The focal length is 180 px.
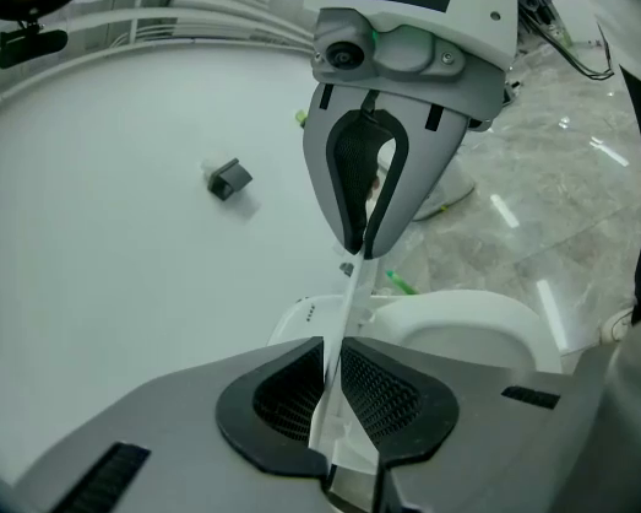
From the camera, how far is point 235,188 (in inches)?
29.34

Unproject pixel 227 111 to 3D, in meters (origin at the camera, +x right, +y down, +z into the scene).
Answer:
(-0.635, -0.963, 0.968)

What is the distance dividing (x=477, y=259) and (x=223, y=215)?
118.5 cm

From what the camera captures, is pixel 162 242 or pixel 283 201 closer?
pixel 162 242

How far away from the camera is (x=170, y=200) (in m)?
0.632

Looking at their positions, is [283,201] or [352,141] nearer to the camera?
[352,141]

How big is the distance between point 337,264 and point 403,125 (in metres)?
1.042

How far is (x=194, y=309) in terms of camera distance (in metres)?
0.579

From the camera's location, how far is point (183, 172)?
69.4 cm

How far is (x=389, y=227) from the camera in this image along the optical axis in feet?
0.351

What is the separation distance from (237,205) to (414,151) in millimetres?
889

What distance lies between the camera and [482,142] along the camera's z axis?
1045 millimetres

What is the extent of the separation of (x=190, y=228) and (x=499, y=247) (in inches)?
52.38

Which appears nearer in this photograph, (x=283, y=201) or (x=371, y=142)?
(x=371, y=142)

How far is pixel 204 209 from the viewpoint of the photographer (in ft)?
2.352

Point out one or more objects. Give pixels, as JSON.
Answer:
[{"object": "seat", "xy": [472, 317]}]

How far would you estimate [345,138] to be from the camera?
4.09 inches

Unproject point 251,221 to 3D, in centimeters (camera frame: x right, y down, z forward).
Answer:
(-32.9, -16.5, 84.9)
